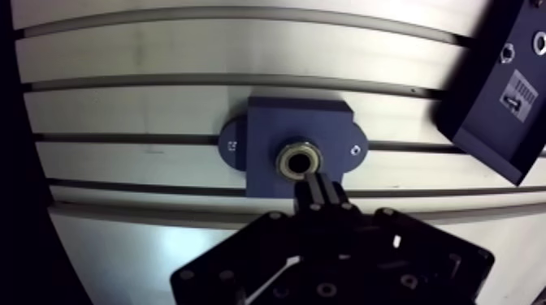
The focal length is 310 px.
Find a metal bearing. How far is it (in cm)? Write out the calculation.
Position in the image: (300, 156)
Opposite edges: (279, 171), (318, 148)
Size in the image = √((318 − 279)² + (171 − 148)²) = 45 px
Real size ≈ 3.2 cm
Depth = focal length × real size / size in the image = 310 × 3.2 / 45 = 22.0 cm
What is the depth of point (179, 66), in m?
0.218
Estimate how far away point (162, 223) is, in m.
0.274
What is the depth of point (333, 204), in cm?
14.2
